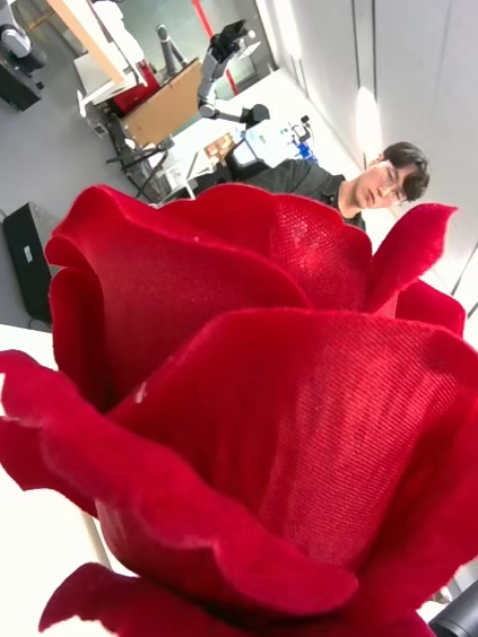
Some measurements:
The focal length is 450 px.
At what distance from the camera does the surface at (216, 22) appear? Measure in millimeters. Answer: Along the camera's viewing axis, the surface at (216, 22) is 5976mm out.
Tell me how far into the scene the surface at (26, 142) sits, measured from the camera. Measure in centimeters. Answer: From the lens, the surface at (26, 142) is about 303.6cm away.
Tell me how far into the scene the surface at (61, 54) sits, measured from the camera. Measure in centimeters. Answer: The distance from the camera to the surface at (61, 54) is 526.6cm.
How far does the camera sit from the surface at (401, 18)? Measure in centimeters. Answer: The surface at (401, 18) sits 369.0cm from the camera.
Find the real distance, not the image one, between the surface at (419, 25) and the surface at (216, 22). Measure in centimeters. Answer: The straight-line distance between the surface at (419, 25) and the surface at (216, 22) is 349.2cm.
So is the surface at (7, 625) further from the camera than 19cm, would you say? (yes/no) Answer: Yes
